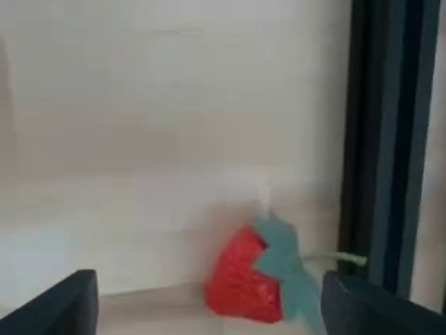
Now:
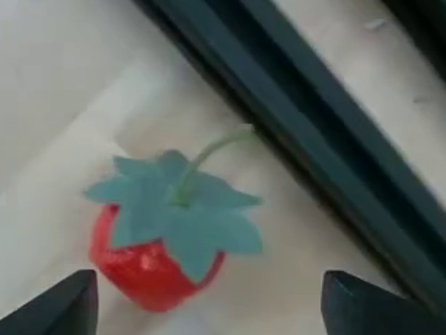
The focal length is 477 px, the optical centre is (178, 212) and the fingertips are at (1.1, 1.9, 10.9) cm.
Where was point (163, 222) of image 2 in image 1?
[284, 273]
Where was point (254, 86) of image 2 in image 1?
[375, 230]
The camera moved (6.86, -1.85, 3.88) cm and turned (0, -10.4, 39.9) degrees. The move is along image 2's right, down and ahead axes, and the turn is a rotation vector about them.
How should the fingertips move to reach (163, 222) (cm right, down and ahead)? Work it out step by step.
Match in image 1: (284, 273)
Lens distortion: small
Without the rotation = (284, 273) rotated by (0, 10.4, -39.9) degrees = (389, 159)
Parallax in x = 389 − 163 = 226 px
Pixels from centre = 389 − 178 = 211 px
Depth = (focal length × move right − pixels from centre × move ahead) ÷ parallax = (477 × 6.86 − 211 × 3.88) ÷ 226 = (3272.22 − 818.68) ÷ 226 = 2453.54 ÷ 226 = 10.9 cm
Right of the camera = (x − centre x) × depth ÷ focal length = (163 − 178) × 10.9 ÷ 477 = -0.3 cm
Down from the camera = (y − centre y) × depth ÷ focal length = (222 − 212) × 10.9 ÷ 477 = 0.2 cm
Offset = (right, down, depth) − fingertips = (-0.3, 0.2, 10.9) − (1.1, 1.9, 10.9) = (-1.4, -1.7, 0.0) cm
Would the fingertips close on that exact spot? maybe
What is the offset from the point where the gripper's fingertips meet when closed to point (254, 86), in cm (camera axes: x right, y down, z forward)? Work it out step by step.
Match in image 1: (375, 230)
Lens distortion: small
Without the rotation = (375, 230) rotated by (0, 10.4, -39.9) degrees = (440, 58)
Parallax in x = 440 − 254 = 186 px
Pixels from centre = 440 − 178 = 262 px
Depth = (focal length × move right − pixels from centre × move ahead) ÷ parallax = (477 × 6.86 − 262 × 3.88) ÷ 186 = (3272.22 − 1016.56) ÷ 186 = 2255.66 ÷ 186 = 12.1 cm
Right of the camera = (x − centre x) × depth ÷ focal length = (254 − 178) × 12.1 ÷ 477 = 1.9 cm
Down from the camera = (y − centre y) × depth ÷ focal length = (86 − 212) × 12.1 ÷ 477 = -3.2 cm
Offset = (right, down, depth) − fingertips = (1.9, -3.2, 12.1) − (1.1, 1.9, 10.9) = (0.8, -5.1, 1.2) cm
Would the fingertips close on that exact spot? no
